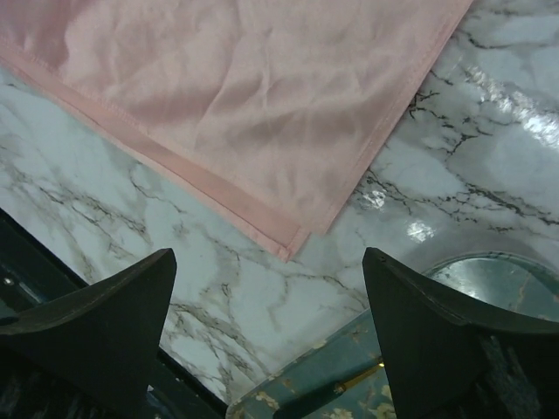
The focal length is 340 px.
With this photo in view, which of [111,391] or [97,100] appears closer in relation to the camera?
[111,391]

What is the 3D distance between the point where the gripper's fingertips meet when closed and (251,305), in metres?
0.143

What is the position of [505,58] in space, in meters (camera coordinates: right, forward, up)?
(0.106, 0.161, 0.073)

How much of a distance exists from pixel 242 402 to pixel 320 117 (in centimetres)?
26.4

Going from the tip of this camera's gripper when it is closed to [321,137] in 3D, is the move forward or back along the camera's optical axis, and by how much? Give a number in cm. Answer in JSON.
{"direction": "forward", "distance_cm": 5.8}

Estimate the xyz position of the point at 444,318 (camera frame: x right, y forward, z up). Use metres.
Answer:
(0.036, 0.076, -0.024)

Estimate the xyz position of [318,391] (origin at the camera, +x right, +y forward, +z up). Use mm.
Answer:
(30, 276, -146)

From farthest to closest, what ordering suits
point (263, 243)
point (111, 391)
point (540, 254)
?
point (263, 243), point (540, 254), point (111, 391)

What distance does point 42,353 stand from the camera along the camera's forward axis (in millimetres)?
67

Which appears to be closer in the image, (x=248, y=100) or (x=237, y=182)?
(x=248, y=100)

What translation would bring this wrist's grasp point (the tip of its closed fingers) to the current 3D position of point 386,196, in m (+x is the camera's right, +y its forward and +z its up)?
(0.069, 0.057, 0.028)

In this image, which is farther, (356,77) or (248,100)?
(248,100)

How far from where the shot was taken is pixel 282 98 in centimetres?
20.8

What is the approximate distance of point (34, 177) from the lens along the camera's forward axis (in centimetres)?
32.3

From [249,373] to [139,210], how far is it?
17.5 cm

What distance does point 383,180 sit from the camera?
204 millimetres

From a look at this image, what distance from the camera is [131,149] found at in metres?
0.264

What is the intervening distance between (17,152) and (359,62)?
0.321 meters

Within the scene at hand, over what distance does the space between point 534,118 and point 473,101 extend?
0.029 metres

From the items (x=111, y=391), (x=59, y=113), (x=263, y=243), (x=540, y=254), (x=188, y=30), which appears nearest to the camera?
(x=111, y=391)

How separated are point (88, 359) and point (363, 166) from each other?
6.57 inches

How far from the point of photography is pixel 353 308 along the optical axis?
0.243 metres

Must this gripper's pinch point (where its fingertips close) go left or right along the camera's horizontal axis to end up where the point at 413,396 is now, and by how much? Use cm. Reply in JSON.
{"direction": "right", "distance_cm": 4.3}

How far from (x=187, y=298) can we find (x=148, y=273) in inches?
7.72

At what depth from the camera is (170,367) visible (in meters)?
0.355

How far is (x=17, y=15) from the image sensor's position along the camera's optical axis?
258 millimetres

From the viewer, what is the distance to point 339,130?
0.663ft
